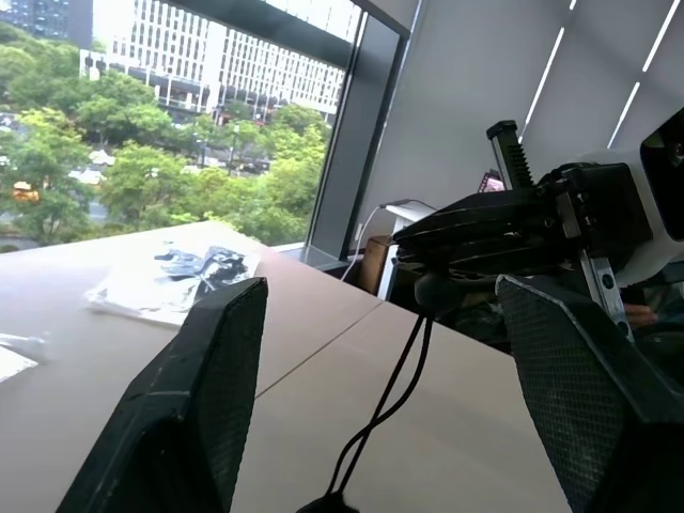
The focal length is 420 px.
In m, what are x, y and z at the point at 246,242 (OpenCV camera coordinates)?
(-0.177, -0.030, 0.780)

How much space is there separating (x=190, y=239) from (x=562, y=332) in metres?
0.697

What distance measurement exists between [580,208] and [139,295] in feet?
1.582

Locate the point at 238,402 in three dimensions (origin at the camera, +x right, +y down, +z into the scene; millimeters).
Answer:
(-19, 26, 77)

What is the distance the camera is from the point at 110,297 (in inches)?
19.06

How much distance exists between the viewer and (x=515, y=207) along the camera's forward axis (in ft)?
0.541

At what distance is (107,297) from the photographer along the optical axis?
48.3 cm

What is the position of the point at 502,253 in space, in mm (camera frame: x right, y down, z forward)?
(63, -2, 165)

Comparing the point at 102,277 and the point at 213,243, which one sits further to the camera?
the point at 213,243

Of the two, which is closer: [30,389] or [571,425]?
[571,425]

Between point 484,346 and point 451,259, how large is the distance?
1.705 feet

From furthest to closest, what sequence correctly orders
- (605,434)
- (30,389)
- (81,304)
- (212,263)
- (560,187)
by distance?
(212,263) > (81,304) > (30,389) > (560,187) > (605,434)

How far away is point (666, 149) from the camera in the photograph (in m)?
0.155

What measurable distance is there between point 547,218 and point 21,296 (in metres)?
0.506

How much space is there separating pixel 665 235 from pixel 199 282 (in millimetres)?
519

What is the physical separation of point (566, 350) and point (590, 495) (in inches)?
0.87

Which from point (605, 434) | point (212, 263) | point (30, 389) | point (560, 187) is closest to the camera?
point (605, 434)

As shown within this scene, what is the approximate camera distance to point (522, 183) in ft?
0.650

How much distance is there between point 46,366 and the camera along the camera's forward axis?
36.7 centimetres

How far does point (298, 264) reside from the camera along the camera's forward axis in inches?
29.84

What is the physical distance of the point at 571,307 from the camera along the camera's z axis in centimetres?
7.4

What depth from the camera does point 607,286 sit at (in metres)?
0.163

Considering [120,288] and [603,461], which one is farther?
[120,288]
